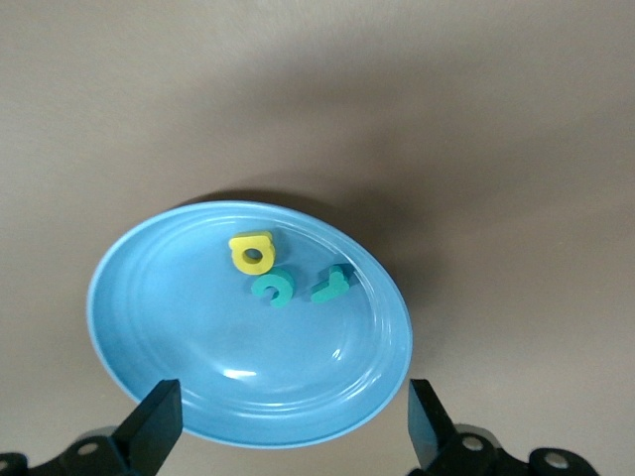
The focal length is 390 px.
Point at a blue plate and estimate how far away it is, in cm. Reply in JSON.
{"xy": [248, 388], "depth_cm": 27.8}
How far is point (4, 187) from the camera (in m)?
0.219
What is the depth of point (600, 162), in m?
0.201
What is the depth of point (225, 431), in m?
0.282
